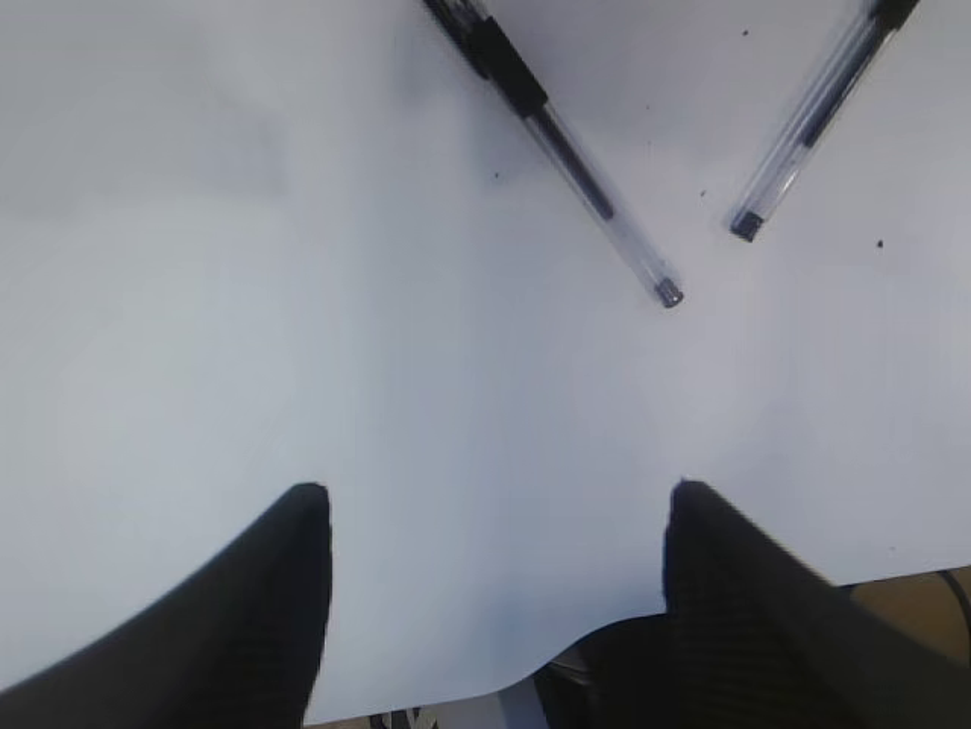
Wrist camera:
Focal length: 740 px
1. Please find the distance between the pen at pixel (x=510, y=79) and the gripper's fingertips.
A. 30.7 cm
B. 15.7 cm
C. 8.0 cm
B
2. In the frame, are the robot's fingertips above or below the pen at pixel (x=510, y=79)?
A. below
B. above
A
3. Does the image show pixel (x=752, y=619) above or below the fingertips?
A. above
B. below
B
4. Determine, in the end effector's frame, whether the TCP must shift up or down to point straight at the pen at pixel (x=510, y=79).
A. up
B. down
A
